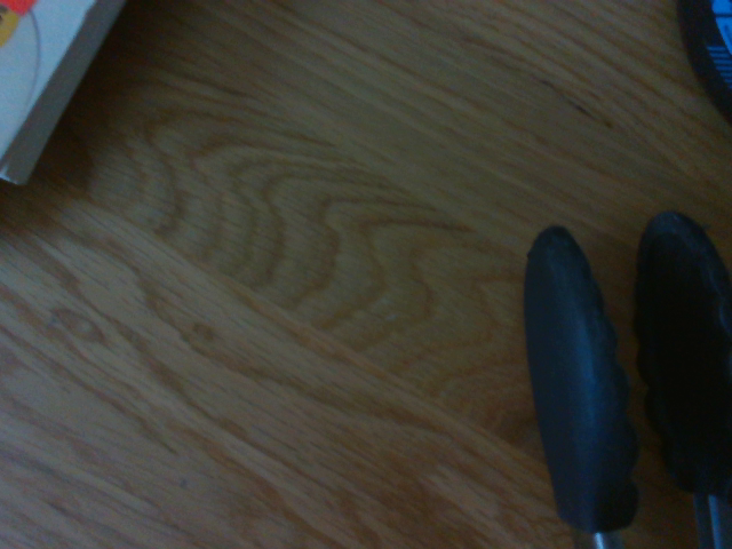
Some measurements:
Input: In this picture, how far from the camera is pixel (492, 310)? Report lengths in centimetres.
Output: 20.9 centimeters.
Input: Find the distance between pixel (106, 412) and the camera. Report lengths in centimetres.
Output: 19.6 centimeters.
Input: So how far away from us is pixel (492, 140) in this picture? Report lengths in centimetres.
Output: 21.6 centimeters.
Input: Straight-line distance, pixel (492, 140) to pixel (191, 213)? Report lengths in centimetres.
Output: 9.5 centimeters.
